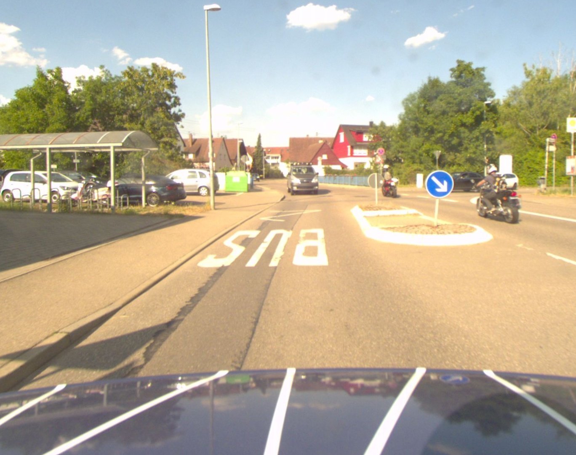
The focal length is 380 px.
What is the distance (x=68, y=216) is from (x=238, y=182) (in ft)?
45.6

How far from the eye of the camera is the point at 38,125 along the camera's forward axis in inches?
1217

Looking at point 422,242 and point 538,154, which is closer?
point 422,242

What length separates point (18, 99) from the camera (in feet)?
106

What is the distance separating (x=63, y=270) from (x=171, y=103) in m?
33.4

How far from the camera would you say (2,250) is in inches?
304

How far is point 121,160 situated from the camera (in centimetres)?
3693

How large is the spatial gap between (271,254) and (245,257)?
1.85 ft

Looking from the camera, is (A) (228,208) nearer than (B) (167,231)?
No

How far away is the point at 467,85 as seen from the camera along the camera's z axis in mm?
35983

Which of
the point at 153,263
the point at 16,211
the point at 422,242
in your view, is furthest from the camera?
the point at 16,211

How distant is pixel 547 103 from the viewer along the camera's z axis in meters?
41.0

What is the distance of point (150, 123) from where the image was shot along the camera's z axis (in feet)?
113

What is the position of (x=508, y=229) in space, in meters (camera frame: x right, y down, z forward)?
(5.93, 0.00, 10.33)

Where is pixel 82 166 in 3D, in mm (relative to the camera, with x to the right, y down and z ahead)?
(-18566, -5624, 34546)

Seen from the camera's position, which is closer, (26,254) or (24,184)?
(26,254)

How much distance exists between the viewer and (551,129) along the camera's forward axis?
44.1 metres

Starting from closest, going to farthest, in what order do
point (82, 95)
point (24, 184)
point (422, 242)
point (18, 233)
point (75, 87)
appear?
1. point (422, 242)
2. point (18, 233)
3. point (24, 184)
4. point (82, 95)
5. point (75, 87)

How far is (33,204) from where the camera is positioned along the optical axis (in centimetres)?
1607

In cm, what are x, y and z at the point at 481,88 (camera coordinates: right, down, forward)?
(1828, -1313, 3442)

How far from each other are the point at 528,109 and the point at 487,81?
9.64 metres

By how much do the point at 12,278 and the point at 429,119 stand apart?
3691 cm

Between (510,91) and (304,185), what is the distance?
4403cm
